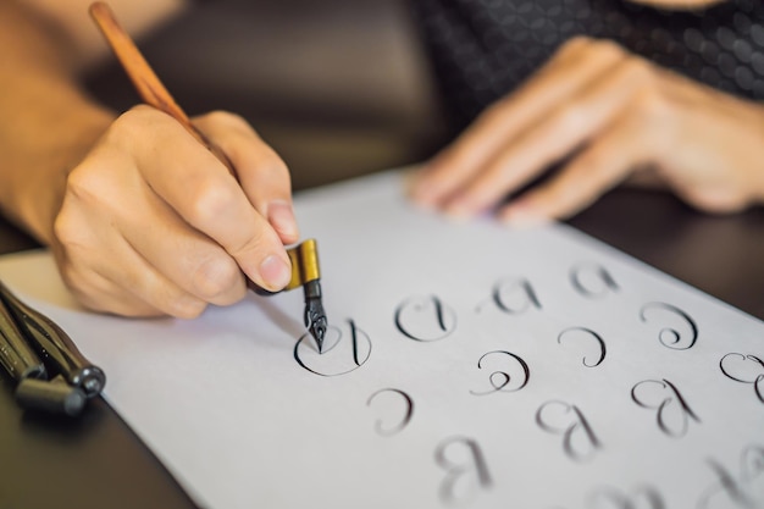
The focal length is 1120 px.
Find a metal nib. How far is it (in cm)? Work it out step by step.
Pixel: (315, 313)
Edge pixels: (311, 281), (320, 352)
Size in the image = √((320 − 311)² + (352 − 281)²) = 72 px
True size ≈ 2.4 cm
Distance from the camera = focal length × true size ÷ size in the image = 1120 × 2.4 ÷ 72 = 37.3 cm
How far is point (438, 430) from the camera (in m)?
0.35
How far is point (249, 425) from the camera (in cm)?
34.9
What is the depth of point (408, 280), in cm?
42.5
